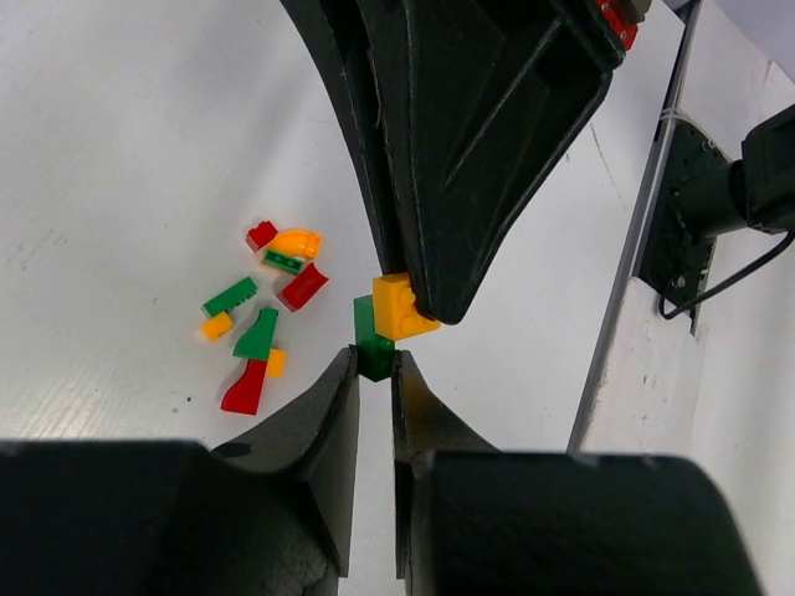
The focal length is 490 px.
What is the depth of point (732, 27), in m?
0.582
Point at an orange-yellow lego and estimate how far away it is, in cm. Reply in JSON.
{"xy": [399, 322], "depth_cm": 13.1}
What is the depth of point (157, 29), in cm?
30.4
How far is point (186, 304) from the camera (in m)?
0.288
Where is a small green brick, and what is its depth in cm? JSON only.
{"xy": [230, 298], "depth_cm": 28.6}
